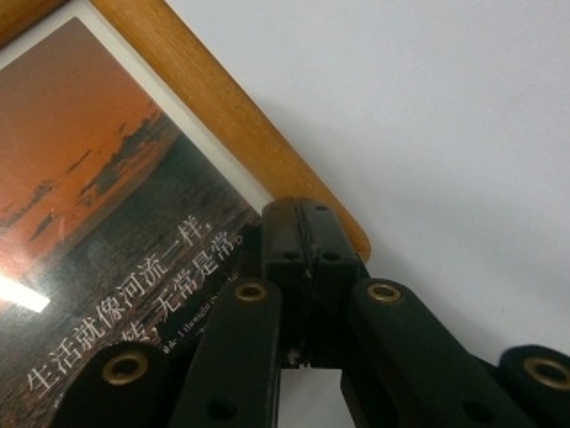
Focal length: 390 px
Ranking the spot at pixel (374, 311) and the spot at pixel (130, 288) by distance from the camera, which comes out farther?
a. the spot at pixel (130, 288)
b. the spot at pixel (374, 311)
a. the spot at pixel (130, 288)

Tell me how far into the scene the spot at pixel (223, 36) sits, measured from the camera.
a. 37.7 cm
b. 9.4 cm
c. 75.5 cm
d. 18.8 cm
d. 18.8 cm

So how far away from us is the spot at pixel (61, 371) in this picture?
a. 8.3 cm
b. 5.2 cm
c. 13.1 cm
a. 8.3 cm

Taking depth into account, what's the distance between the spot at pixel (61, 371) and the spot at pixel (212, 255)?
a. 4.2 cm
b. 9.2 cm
a. 4.2 cm

